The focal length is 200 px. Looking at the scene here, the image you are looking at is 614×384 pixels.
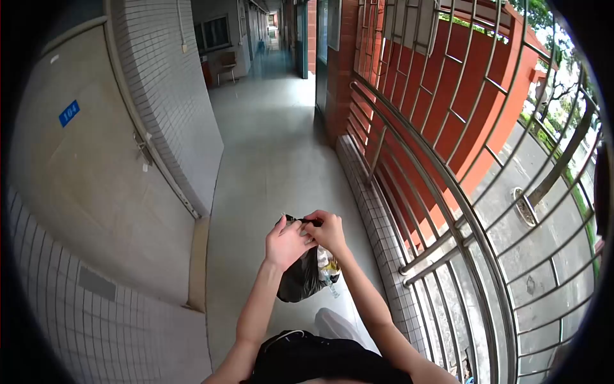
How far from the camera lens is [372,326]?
336 mm

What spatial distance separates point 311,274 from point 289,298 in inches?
7.41

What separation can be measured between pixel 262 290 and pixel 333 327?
42.3 cm

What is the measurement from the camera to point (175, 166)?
4.113 ft

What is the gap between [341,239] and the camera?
16.10 inches

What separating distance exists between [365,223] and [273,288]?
1486 mm

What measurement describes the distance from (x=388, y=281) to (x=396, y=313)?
0.271 meters

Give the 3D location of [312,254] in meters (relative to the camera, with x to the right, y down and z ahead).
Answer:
(0.009, 0.165, 0.494)

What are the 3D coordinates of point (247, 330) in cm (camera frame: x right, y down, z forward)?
(-12.8, 28.8, 31.7)

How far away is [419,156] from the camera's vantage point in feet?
3.409

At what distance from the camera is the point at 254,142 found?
7.696 feet

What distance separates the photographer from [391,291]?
127.2cm

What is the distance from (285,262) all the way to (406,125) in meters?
1.109

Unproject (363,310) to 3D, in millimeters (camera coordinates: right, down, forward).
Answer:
(120, 263, 363)

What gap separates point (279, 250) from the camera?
0.383m

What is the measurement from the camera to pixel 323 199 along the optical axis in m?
2.096

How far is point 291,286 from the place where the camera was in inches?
22.61
